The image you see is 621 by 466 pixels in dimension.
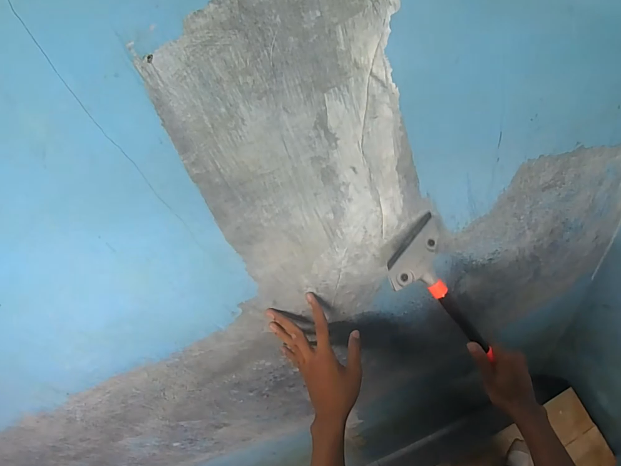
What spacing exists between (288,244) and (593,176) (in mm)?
571

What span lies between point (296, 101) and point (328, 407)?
38.8cm

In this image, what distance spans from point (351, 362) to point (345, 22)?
1.442 feet

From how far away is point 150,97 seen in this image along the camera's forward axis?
0.953 feet

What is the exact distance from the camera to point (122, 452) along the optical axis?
2.406ft

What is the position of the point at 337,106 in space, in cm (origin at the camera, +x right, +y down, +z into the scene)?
(2.3, -12.1, 35.5)

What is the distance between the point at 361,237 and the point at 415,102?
0.20m

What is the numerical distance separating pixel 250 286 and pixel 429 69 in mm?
335

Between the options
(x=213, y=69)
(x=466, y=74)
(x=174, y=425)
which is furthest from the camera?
(x=174, y=425)

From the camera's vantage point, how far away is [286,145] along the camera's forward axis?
1.216ft

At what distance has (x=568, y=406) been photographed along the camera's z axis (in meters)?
1.24

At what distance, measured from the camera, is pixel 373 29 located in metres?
0.31

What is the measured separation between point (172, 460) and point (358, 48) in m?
1.01

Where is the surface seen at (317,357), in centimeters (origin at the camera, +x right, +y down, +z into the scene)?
(0.7, 17.6, 52.9)

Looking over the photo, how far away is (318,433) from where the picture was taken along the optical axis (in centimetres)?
47.6

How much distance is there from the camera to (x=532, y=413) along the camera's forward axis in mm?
434

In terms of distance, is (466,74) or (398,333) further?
(398,333)

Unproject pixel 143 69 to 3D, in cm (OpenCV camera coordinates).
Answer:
(-13.9, -13.3, 27.2)

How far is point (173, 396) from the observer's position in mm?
625

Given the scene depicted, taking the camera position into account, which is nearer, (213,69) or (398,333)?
(213,69)

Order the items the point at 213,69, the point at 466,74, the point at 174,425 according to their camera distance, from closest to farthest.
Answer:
1. the point at 213,69
2. the point at 466,74
3. the point at 174,425

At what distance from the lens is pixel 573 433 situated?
1.14 m
